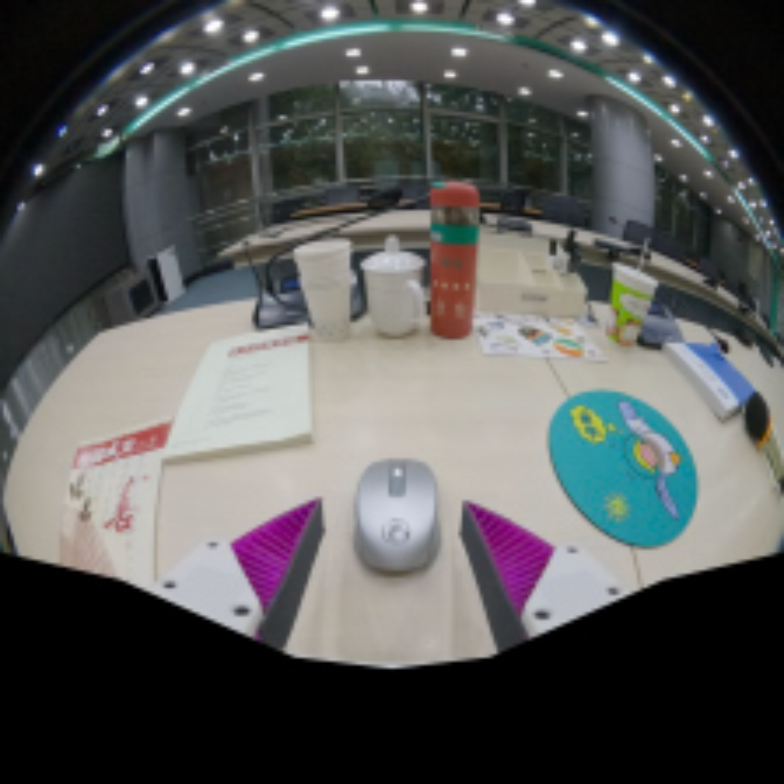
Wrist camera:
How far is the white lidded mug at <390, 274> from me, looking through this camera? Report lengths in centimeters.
Around 37.6 cm.
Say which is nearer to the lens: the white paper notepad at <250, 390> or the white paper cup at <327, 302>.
The white paper notepad.
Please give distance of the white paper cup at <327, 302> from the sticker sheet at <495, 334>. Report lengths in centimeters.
Around 25.5 cm.
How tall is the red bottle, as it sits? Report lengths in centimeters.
Around 20.8 cm.
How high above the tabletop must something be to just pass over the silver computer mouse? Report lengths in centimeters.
Around 3.0 cm.
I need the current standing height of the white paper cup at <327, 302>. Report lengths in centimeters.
Around 9.2 cm.
